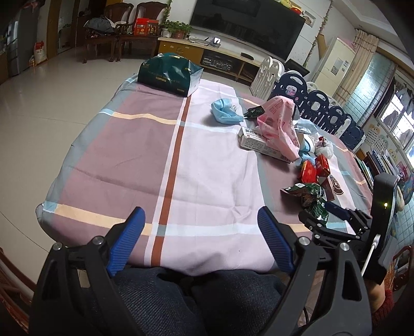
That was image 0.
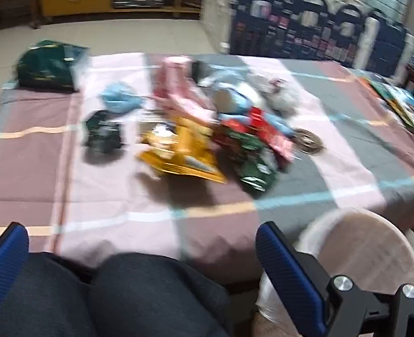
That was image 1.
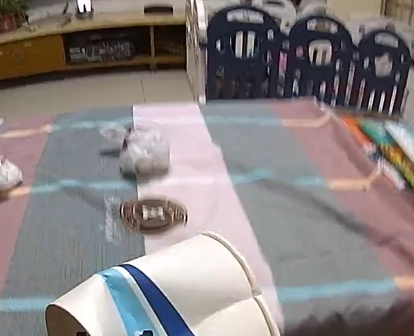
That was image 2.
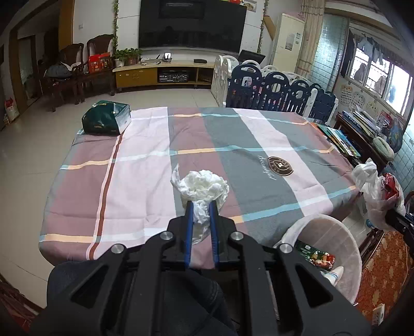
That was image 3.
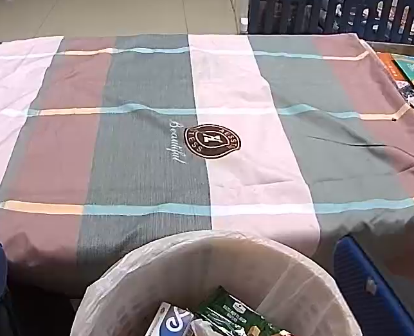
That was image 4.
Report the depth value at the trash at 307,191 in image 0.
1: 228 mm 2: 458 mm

1: 228 mm

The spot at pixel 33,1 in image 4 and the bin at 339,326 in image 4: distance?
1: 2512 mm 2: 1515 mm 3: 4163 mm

1: 2512 mm

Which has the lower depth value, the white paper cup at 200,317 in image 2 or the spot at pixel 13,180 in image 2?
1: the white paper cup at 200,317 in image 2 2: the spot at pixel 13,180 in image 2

1: the white paper cup at 200,317 in image 2

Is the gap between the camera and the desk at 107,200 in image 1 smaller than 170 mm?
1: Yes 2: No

2: No

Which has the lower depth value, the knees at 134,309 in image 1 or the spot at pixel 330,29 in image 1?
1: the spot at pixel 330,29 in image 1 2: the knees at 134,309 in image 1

2: the knees at 134,309 in image 1

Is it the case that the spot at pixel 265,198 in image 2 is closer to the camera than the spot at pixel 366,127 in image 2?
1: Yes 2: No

1: Yes

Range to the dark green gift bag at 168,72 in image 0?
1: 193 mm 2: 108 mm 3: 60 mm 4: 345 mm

4: 345 mm

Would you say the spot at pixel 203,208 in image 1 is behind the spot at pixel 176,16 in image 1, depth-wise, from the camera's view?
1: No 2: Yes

1: No

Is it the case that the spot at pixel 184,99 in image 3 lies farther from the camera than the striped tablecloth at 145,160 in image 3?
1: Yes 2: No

1: Yes

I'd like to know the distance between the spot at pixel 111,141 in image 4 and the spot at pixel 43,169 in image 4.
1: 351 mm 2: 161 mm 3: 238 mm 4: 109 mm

4: 109 mm

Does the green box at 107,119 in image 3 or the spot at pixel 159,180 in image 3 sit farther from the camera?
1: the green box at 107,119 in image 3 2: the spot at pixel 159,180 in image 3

1: the green box at 107,119 in image 3

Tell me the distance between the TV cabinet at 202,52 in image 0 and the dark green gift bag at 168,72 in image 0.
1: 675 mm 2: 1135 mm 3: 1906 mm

3: 1906 mm

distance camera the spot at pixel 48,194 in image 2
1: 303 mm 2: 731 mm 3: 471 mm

3: 471 mm

